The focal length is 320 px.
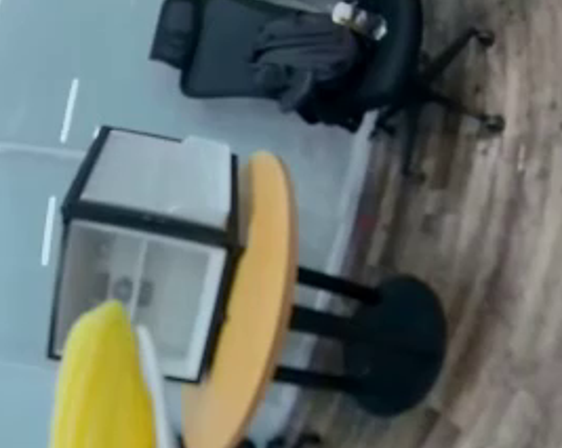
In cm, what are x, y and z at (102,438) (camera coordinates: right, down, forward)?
(-6.4, 7.8, 8.6)

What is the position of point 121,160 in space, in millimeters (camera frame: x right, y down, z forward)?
(-422, -198, 841)

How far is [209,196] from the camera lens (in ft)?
2.736

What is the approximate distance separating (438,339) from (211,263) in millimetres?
774

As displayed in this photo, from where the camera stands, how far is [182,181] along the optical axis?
85.1 cm

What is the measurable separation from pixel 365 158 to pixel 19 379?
2.099 metres

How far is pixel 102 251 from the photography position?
2.928 ft

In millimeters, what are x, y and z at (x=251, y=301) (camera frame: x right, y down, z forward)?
(-60, 167, 693)

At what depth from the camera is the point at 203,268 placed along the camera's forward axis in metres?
0.997

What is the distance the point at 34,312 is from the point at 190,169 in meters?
1.064

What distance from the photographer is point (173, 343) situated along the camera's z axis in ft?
3.097

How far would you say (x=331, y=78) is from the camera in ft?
3.581

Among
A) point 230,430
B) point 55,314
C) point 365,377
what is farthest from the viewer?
point 365,377

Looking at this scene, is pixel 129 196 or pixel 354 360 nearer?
pixel 129 196

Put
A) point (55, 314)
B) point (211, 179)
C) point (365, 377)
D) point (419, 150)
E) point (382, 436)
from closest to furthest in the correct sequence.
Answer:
1. point (55, 314)
2. point (211, 179)
3. point (382, 436)
4. point (365, 377)
5. point (419, 150)

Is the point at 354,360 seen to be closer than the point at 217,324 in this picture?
No

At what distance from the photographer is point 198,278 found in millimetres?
990

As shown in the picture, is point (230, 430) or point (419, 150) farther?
point (419, 150)

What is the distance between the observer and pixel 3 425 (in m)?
1.031

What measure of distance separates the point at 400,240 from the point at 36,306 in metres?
1.644

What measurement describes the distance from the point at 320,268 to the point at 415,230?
49.7 cm

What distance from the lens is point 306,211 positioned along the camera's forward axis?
161.0cm

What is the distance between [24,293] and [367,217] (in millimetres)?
1663
